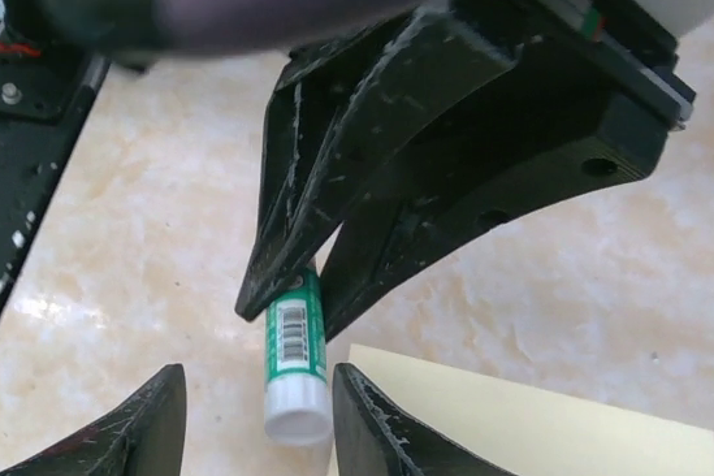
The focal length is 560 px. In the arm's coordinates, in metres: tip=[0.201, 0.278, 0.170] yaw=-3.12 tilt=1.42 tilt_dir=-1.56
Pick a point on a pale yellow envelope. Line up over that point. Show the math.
Pale yellow envelope: pixel (583, 446)
Where the gripper would land: (254, 400)
Gap right in the picture ≈ 0.198 m
Gap up in the picture ≈ 0.035 m, after correcting for the viewing angle (in raw pixels, the point is below the landing spot)
Picture right, in the arm's axes = (cos(yaw), sin(yaw)) = (cos(-3.12), sin(-3.12)) = (-1.000, -0.022)
Picture up, in the arm's axes = (-sin(yaw), cos(yaw)) = (0.022, -1.000)
Move = gap right * picture right + gap up * picture up = 0.198 * (-1.000, -0.022) + 0.035 * (0.022, -1.000) = (-0.197, -0.039) m
New position = tip + move = (0.201, 0.278) + (-0.197, -0.039) = (0.004, 0.239) m
Length of the move = sqrt((-0.197)^2 + (-0.039)^2) = 0.201 m
Lined up before moving (within 0.02 m)? 0.201 >= 0.02, so no
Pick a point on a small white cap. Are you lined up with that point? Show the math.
Small white cap: pixel (299, 401)
Where the gripper would land: (254, 400)
Gap right in the picture ≈ 0.012 m
Gap up in the picture ≈ -0.002 m
Picture right, in the arm's axes = (cos(yaw), sin(yaw)) = (cos(-3.12), sin(-3.12)) = (-1.000, -0.022)
Picture up, in the arm's axes = (-sin(yaw), cos(yaw)) = (0.022, -1.000)
Move = gap right * picture right + gap up * picture up = 0.012 * (-1.000, -0.022) + (-0.002) * (0.022, -1.000) = (-0.012, 0.002) m
New position = tip + move = (0.201, 0.278) + (-0.012, 0.002) = (0.189, 0.280) m
Length of the move = sqrt((-0.012)^2 + 0.002^2) = 0.012 m
Lined up (within 0.02 m)? 0.012 < 0.02, so yes
